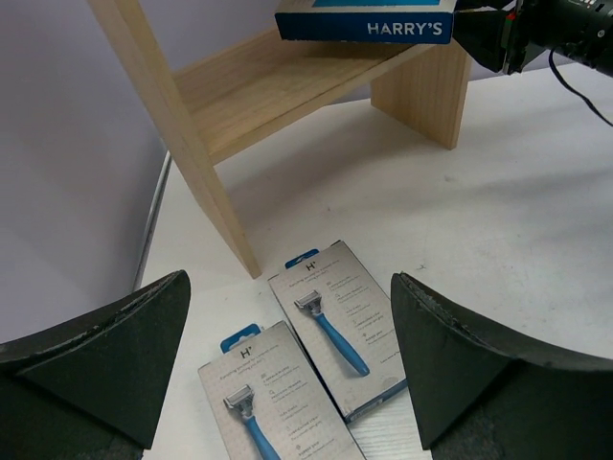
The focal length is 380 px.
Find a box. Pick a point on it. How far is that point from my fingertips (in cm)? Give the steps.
Where the fingertips would meet: pixel (291, 277), depth ≈ 14.9 cm
Box: pixel (356, 307), depth ≈ 43.4 cm
Forward = object depth − fingertip depth = 43.4 − 14.9 = 28.5 cm
Right of the fingertips ≈ 6.5 cm
Down from the fingertips ≈ 6.7 cm
Straight-line distance = √(forward² + right² + down²) = √(28.5² + 6.5² + 6.7²) = 30.0 cm
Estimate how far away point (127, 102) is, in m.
0.675
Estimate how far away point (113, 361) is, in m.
0.089
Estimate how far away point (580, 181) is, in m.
0.534
